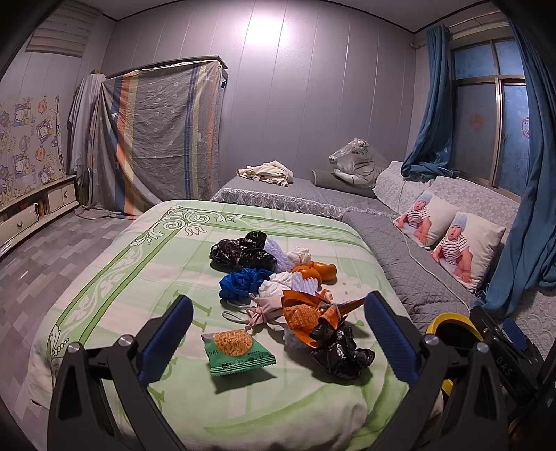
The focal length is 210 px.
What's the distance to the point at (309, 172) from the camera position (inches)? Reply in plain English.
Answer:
Around 92.9 inches.
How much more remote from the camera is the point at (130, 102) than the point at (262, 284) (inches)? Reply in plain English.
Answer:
That's about 43.7 inches.
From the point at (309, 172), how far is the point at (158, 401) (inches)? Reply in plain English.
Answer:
Around 95.8 inches, point to point.
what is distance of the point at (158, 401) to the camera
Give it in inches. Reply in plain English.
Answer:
6.4 inches from the camera.
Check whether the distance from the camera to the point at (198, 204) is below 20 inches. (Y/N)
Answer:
N.
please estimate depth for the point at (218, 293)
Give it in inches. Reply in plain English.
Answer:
Somewhere near 14.4 inches.
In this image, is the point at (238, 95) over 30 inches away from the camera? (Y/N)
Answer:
Y.
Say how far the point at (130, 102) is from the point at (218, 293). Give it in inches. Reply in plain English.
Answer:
Looks like 92.9 inches.
